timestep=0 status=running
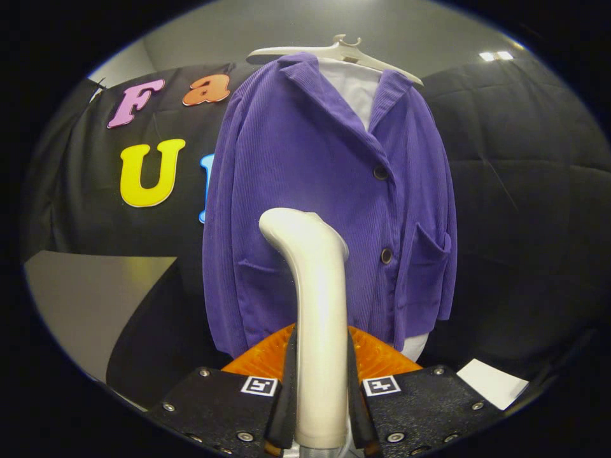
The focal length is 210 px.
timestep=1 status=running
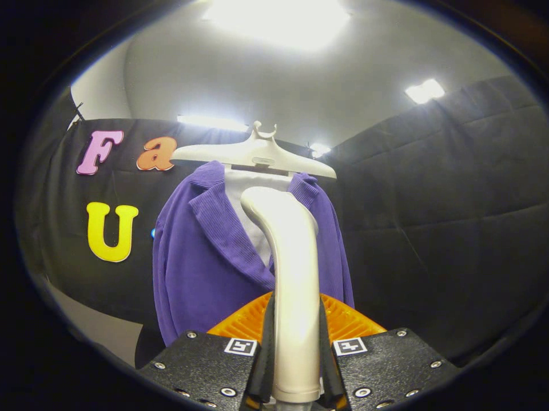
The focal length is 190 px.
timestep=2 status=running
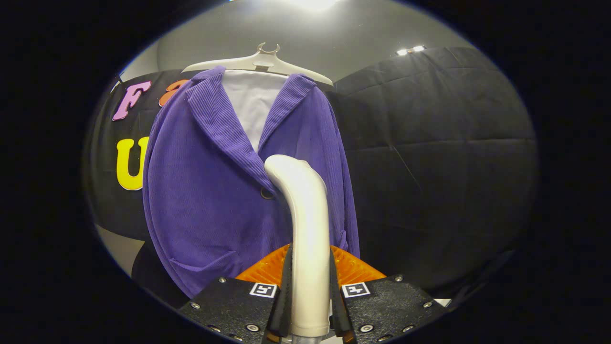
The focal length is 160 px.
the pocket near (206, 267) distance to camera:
6.2 inches
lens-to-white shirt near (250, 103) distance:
9.1 inches
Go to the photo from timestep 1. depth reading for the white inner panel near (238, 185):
13.6 inches
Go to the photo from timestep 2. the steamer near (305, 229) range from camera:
4.8 inches
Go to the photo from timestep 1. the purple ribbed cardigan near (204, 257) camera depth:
10.9 inches
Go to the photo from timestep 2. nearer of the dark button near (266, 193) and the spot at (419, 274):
The dark button near (266, 193)
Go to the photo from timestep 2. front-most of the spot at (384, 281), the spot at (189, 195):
The spot at (384, 281)
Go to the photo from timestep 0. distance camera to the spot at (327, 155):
10.1 inches
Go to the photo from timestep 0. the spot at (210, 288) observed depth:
10.8 inches
